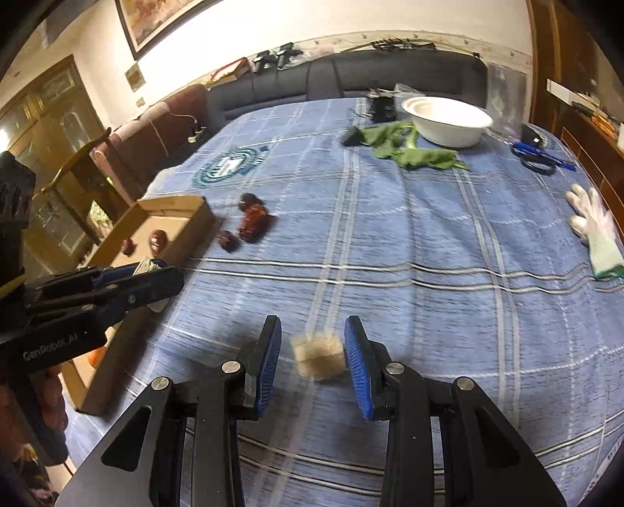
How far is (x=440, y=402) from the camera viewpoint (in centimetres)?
6.3

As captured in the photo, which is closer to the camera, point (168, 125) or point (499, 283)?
point (499, 283)

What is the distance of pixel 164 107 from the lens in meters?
1.158

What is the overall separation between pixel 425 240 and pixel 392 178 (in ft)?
0.331

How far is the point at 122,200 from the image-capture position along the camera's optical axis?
854 millimetres

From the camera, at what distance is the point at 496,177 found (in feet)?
0.752

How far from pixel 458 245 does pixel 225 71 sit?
1.760 m

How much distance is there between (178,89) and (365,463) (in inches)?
94.76

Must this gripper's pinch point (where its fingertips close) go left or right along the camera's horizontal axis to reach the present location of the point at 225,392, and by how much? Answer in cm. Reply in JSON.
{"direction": "left", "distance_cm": 2.8}

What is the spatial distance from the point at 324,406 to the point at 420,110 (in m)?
0.429

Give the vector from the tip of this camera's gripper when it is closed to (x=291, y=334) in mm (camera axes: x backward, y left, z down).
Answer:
(-48, 15, 20)

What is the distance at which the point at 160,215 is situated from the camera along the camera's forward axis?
344mm

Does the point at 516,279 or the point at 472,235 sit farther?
the point at 472,235

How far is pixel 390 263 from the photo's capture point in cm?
19.7

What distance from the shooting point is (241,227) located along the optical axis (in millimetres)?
244

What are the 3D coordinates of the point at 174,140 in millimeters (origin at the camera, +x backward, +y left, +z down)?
(-1305, 928, -818)

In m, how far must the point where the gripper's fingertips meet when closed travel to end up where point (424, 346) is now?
0.085

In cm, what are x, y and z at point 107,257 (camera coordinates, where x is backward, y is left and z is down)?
(-29.9, 34.4, -0.5)

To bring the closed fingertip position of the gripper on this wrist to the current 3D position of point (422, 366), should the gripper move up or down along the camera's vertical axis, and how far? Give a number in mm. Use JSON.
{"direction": "down", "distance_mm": 35}

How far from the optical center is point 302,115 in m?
0.496

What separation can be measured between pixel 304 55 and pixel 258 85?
32.6 centimetres

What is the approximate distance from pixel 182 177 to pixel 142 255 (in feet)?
0.697

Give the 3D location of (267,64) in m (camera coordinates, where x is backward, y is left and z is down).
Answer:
(-1.110, 0.264, -1.221)

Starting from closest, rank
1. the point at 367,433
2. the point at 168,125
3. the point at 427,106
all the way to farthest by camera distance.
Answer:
1. the point at 367,433
2. the point at 427,106
3. the point at 168,125

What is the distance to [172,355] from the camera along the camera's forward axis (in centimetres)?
18.3

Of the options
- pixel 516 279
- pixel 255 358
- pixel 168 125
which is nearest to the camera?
pixel 255 358

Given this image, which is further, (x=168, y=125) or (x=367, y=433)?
(x=168, y=125)
